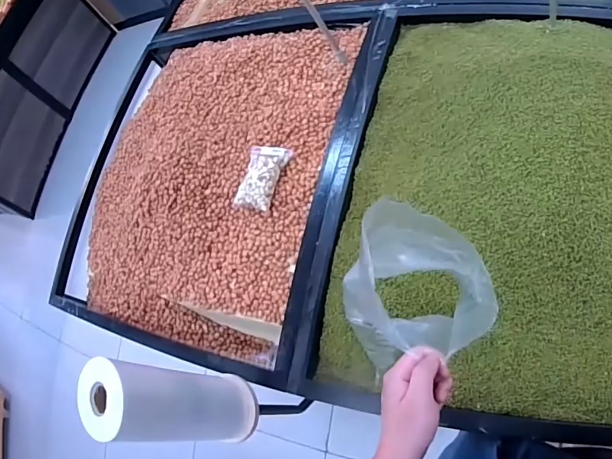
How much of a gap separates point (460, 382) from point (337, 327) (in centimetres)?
21.4

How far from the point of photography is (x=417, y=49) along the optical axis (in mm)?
870

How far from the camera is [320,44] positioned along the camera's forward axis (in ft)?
3.207

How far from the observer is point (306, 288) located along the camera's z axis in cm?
76.3

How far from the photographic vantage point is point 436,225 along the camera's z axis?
0.520 metres

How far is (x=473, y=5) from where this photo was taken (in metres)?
0.833

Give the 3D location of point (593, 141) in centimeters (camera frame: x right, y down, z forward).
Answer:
(38.6, -12.5, 54.5)

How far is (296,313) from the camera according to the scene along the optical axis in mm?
757

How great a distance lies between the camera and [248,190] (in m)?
0.873

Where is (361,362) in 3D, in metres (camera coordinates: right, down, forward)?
(0.079, 0.206, 0.706)

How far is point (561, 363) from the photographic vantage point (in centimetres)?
55.8

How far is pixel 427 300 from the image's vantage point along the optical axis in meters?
0.636

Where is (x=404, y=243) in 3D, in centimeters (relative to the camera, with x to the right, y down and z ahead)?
(12.4, 1.8, 58.2)
